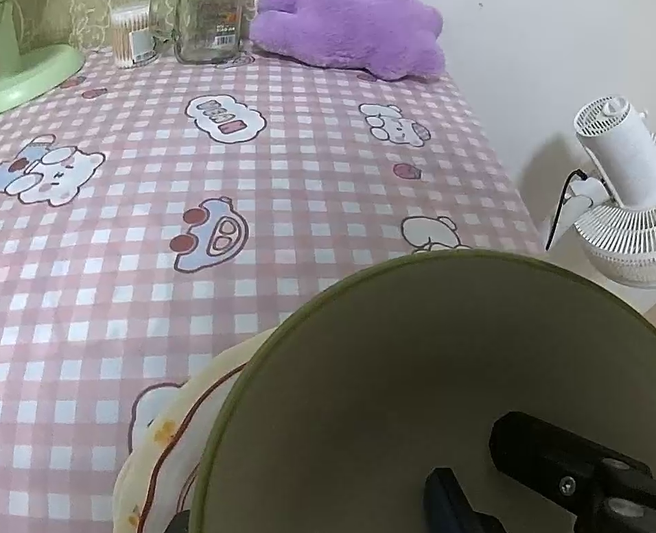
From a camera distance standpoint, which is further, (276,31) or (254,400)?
(276,31)

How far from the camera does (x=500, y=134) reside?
2.117ft

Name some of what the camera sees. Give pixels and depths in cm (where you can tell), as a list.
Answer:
- glass jar [209, 9]
- cotton-swab box [130, 33]: 39.4 cm
- green bowl [367, 434]: 10.4 cm
- purple plush [353, 22]: 42.2 cm
- pink checked cloth [127, 215]: 26.3 cm
- cream plate [168, 434]: 13.5 cm

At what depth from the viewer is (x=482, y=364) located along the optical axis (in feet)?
0.36

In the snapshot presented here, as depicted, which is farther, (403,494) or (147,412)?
(147,412)

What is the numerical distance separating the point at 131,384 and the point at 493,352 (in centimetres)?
16.8

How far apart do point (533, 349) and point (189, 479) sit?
11.5cm

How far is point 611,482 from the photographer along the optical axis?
63 mm

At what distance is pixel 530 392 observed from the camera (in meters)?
0.11

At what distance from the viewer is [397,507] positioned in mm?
101

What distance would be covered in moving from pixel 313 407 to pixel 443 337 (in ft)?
0.13

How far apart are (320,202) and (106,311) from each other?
0.521 feet

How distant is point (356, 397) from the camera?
0.328ft

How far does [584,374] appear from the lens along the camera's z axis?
100 mm

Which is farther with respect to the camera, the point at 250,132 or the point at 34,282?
the point at 250,132

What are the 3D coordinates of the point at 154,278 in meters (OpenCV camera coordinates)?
(-0.101, 0.004, 0.232)

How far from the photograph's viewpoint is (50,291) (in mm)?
217

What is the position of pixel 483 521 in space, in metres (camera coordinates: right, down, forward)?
(0.037, 0.057, 0.079)
